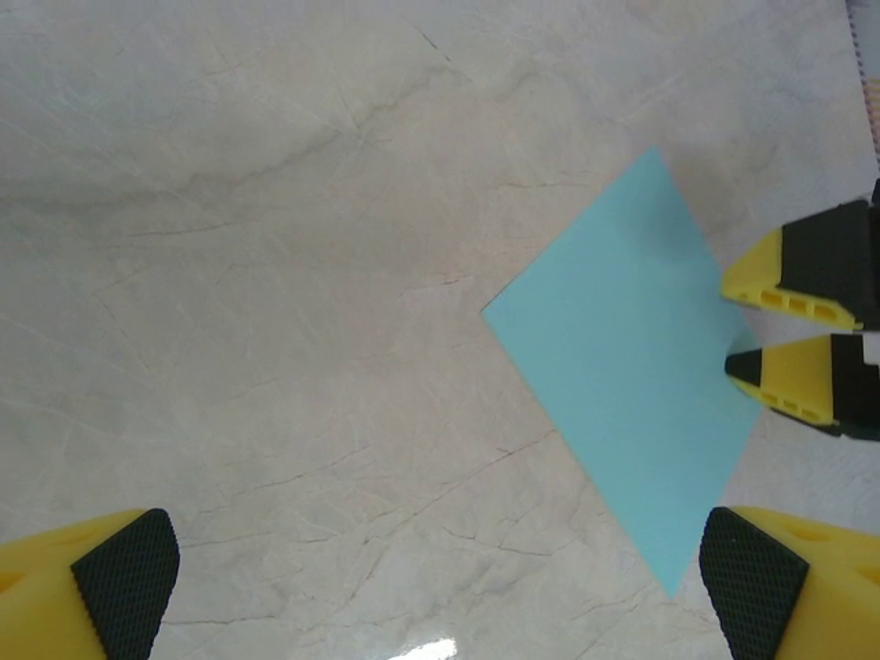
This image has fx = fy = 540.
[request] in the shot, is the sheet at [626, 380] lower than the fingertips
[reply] No
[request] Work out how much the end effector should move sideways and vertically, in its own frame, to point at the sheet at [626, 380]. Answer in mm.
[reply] Right 105mm and down 79mm
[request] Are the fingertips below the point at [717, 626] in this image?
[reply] No
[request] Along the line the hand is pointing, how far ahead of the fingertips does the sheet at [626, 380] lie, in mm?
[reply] 182mm
